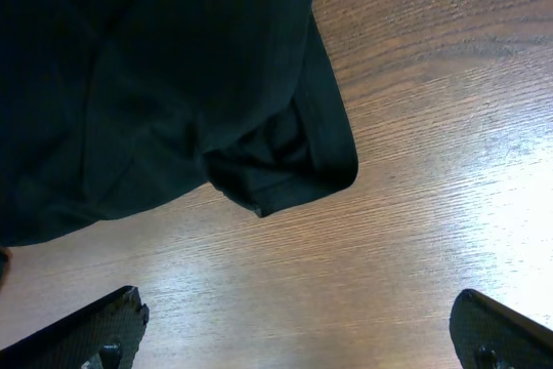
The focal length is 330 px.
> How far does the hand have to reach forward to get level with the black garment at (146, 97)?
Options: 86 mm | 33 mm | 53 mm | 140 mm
140 mm
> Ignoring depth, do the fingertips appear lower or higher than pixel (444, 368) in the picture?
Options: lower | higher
higher
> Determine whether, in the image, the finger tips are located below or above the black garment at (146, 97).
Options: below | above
below
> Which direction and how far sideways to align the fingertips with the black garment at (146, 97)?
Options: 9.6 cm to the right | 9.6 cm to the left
9.6 cm to the left
